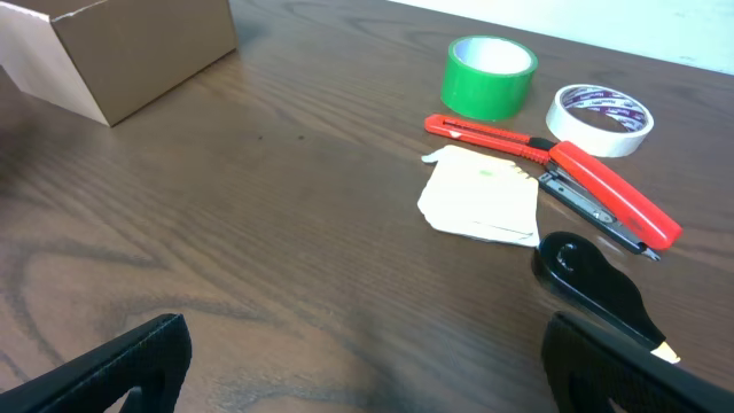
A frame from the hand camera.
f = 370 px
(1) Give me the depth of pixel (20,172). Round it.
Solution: Approximately 0.31 metres.
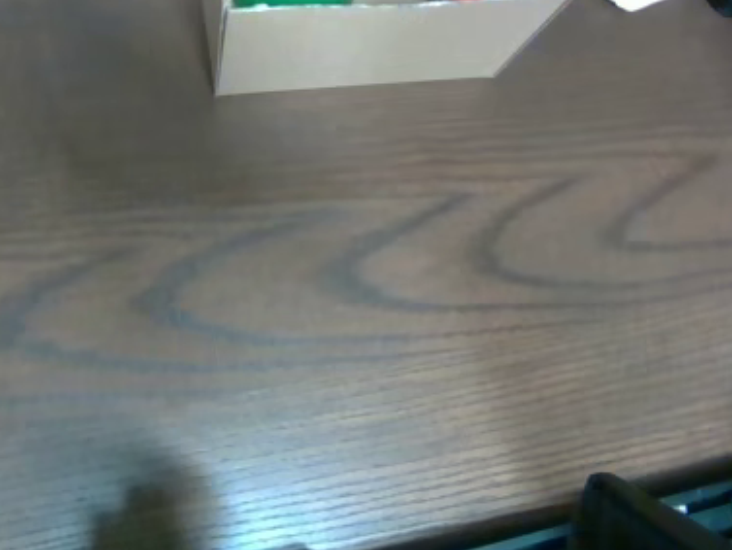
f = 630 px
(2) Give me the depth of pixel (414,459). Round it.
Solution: Approximately 0.38 metres.
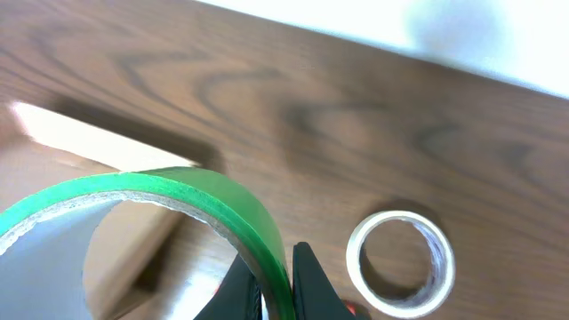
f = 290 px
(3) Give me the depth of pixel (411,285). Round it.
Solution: Approximately 0.28 metres.
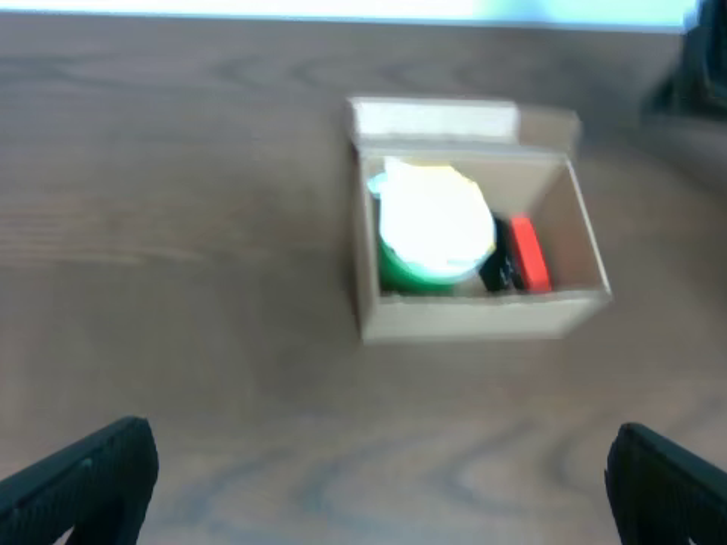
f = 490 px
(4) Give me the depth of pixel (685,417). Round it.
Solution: Approximately 0.44 metres.
